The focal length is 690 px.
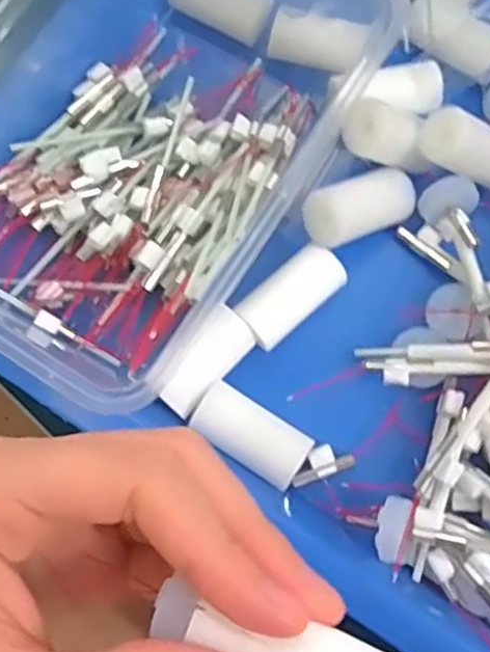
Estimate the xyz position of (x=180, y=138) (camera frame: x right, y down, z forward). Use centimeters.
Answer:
(-2.5, -7.2, 26.2)

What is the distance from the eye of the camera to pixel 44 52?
0.848 ft

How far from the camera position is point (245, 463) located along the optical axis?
0.24m

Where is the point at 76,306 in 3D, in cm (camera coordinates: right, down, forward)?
(-6.1, -0.7, 24.7)

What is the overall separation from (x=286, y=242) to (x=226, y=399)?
6.8cm

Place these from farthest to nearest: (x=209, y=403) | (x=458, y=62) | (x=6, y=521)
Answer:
(x=458, y=62) > (x=209, y=403) > (x=6, y=521)

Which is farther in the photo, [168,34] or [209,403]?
[168,34]

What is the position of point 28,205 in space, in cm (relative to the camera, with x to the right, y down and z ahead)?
(-8.2, -4.6, 25.4)

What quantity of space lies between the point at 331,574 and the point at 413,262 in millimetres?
119

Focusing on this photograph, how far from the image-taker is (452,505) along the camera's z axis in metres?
0.24

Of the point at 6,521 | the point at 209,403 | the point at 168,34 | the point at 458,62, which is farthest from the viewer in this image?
the point at 168,34

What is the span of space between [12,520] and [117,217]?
0.440ft

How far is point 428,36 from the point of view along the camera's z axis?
0.26 meters

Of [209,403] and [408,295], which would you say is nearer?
[209,403]

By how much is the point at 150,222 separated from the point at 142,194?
0.01 meters

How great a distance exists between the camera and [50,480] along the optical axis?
0.461ft

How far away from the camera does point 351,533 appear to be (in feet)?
0.81

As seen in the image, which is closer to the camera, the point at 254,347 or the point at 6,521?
the point at 6,521

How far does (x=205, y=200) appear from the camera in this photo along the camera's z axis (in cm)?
24.5

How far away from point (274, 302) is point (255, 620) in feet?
0.43

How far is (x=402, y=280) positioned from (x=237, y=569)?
15.8 cm

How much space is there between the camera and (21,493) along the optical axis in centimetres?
14.0

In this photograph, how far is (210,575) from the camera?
137 millimetres
